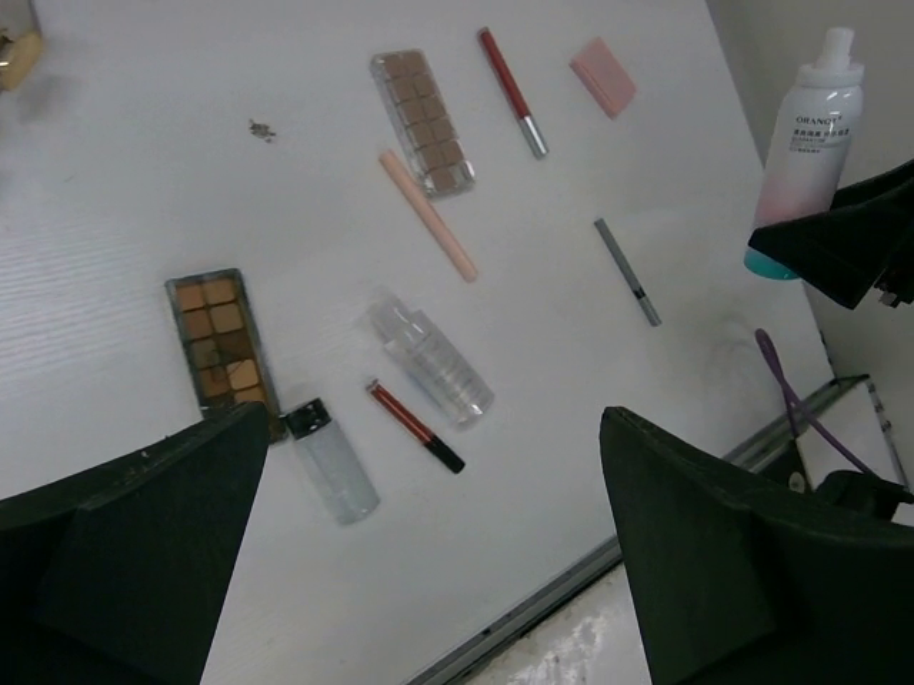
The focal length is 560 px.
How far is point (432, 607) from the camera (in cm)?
44.3
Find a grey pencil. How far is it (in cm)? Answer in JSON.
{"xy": [614, 249], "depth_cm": 57.3}
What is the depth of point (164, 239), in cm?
38.7
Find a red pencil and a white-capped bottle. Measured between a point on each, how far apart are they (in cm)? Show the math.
Red pencil: pixel (529, 124), depth: about 53.5 cm
White-capped bottle: pixel (820, 113), depth: about 32.5 cm
Gap across the image: about 16.3 cm
Depth gap = 53.5 - 32.5 = 21.0 cm
Distance = sqrt(gap across the image^2 + depth gap^2) = sqrt(16.3^2 + 21.0^2) = 26.6 cm
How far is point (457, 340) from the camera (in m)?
0.481
